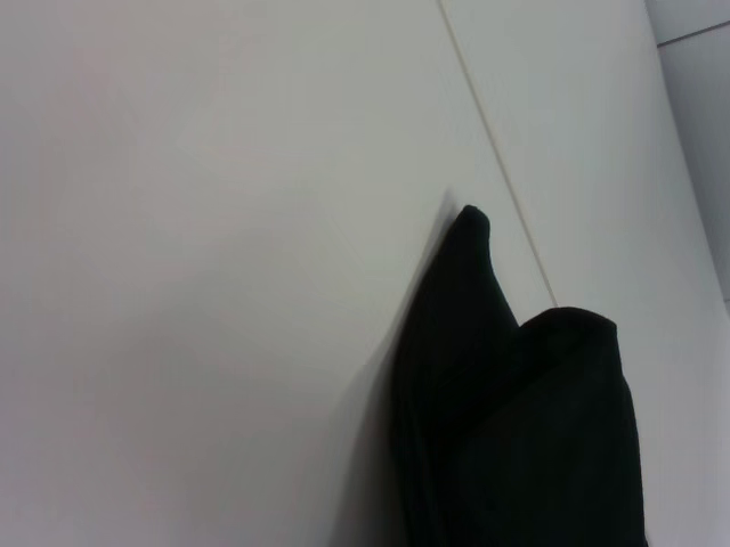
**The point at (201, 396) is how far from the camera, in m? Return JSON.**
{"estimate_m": 0.149}

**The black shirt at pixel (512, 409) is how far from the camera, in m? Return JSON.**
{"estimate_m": 0.226}

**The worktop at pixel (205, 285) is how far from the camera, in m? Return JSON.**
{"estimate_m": 0.155}

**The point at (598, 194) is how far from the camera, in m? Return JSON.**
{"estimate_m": 0.471}

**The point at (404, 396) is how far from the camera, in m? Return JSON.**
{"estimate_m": 0.204}

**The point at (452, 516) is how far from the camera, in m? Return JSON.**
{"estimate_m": 0.193}

